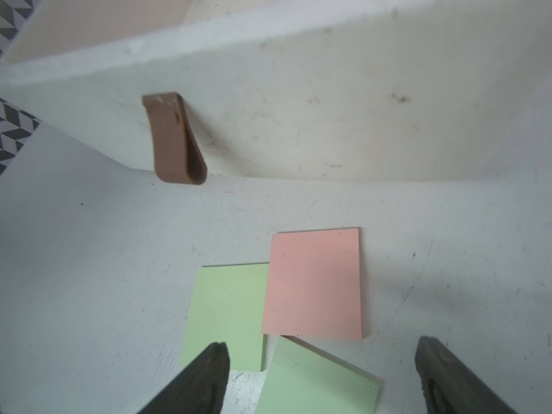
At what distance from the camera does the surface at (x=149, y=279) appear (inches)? 9.7 in
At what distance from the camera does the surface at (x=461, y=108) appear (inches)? 2.8 in
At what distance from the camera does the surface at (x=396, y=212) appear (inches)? 6.8 in
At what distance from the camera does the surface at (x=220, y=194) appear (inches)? 9.9 in
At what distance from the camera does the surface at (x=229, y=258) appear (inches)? 8.6 in
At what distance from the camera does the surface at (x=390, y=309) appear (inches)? 5.9 in
